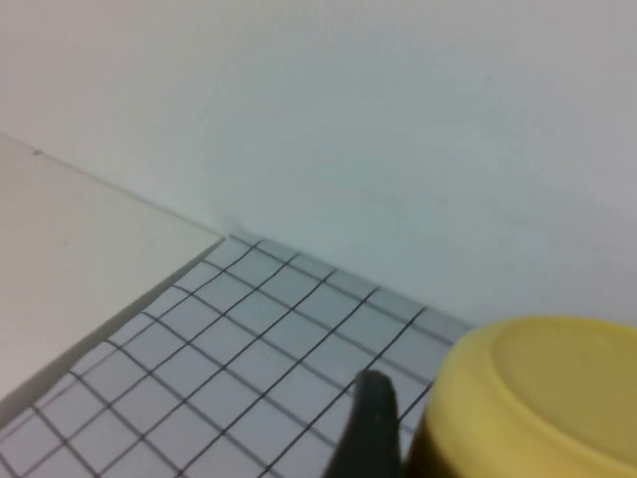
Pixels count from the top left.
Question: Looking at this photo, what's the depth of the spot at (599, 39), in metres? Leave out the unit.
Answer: 0.272

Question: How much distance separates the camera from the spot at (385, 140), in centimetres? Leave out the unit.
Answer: 38.6

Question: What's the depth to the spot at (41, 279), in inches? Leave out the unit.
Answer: 25.2

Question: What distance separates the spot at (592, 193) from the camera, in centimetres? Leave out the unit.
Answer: 32.2

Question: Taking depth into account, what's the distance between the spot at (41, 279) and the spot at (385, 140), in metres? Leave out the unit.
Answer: 0.428

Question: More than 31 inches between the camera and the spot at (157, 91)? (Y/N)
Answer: N.

